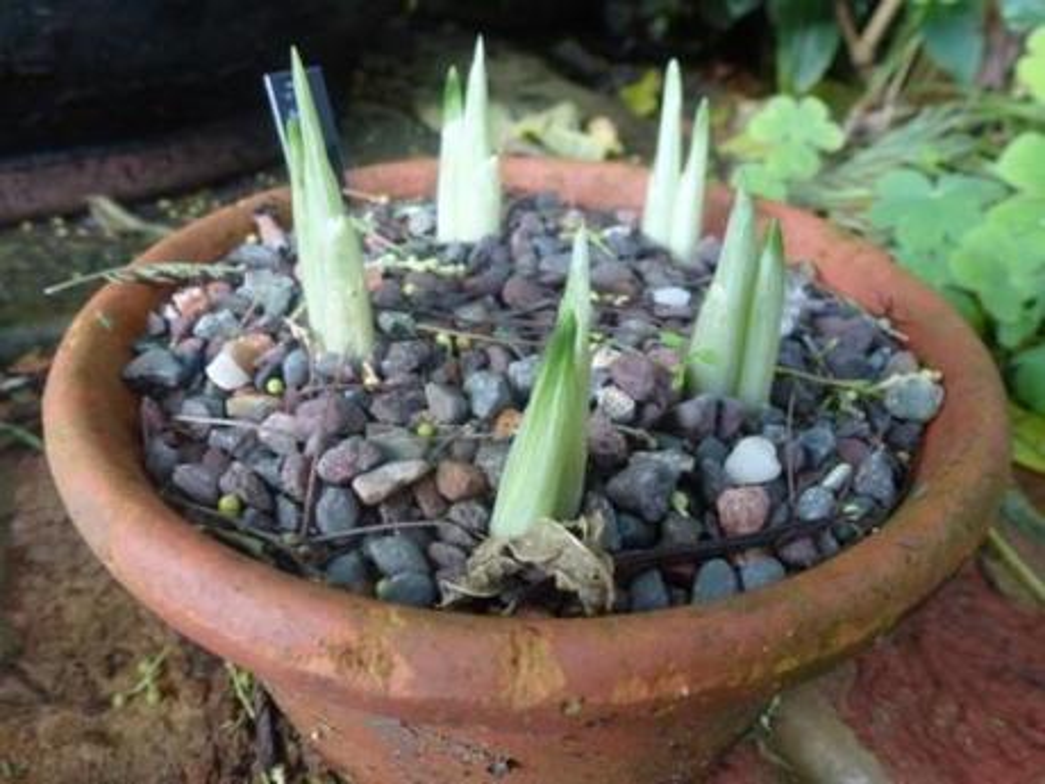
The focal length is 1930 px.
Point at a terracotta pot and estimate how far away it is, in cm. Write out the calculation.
Position in the image: (521, 664)
Edge pixels: (105, 562), (977, 541)
Size in pixels = sqrt((977 - 105)^2 + (562 - 541)^2) = 872 px
Real size: about 19.7 cm
Depth = focal length * real size / size in pixels = 1930 * 19.7 / 872 = 43.6 cm
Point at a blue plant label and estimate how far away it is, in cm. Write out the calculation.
Position in the image: (289, 110)
Edge pixels: (273, 71), (344, 169)
Size in pixels = sqrt((344 - 273)^2 + (169 - 71)^2) = 121 px
Real size: about 3.4 cm
Depth = focal length * real size / size in pixels = 1930 * 3.4 / 121 = 54.2 cm
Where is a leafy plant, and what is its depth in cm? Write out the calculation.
Position in the image: (325, 235)
Edge pixels: (291, 51), (348, 355)
Size in pixels = sqrt((348 - 291)^2 + (355 - 51)^2) = 309 px
Real size: about 7.9 cm
Depth = focal length * real size / size in pixels = 1930 * 7.9 / 309 = 49.3 cm
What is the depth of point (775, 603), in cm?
42.5
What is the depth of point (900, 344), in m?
0.54
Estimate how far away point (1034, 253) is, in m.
0.62
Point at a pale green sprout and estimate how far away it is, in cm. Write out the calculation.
Position in the image: (553, 419)
Edge pixels: (525, 532), (584, 230)
Size in pixels = sqrt((584 - 525)^2 + (532 - 230)^2) = 308 px
Real size: about 7.0 cm
Depth = focal length * real size / size in pixels = 1930 * 7.0 / 308 = 43.9 cm
